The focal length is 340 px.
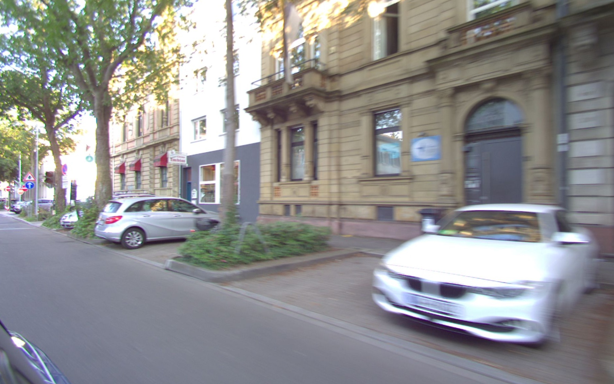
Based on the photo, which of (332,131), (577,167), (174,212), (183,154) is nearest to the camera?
(577,167)

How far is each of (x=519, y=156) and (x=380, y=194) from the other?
4.05 metres

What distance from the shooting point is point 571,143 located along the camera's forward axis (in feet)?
25.3

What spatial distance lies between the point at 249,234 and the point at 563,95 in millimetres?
7958

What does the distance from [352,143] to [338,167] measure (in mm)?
999

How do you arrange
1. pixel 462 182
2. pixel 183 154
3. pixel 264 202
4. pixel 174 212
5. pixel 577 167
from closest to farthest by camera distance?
pixel 577 167 < pixel 462 182 < pixel 174 212 < pixel 264 202 < pixel 183 154

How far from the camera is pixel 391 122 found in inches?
462

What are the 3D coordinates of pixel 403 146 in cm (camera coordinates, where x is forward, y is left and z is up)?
(1070, -303, 140)

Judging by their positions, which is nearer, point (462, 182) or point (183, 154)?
point (462, 182)

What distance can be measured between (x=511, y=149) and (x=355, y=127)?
498cm

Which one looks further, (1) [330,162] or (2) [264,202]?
(2) [264,202]

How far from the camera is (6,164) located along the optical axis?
4969cm

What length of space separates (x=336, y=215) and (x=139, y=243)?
6.50m

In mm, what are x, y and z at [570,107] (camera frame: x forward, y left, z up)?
(7612, -5950, 1848)

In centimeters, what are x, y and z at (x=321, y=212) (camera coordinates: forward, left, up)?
(1269, -54, -75)

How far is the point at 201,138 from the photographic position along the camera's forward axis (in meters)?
20.5

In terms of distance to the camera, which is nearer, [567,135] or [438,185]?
[567,135]

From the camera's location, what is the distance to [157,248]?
408 inches

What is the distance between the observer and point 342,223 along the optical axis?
481 inches

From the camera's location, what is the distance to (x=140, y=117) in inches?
1070

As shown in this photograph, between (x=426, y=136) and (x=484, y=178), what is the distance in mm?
2030

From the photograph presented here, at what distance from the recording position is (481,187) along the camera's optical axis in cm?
924

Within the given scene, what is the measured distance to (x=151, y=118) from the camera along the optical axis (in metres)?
24.5
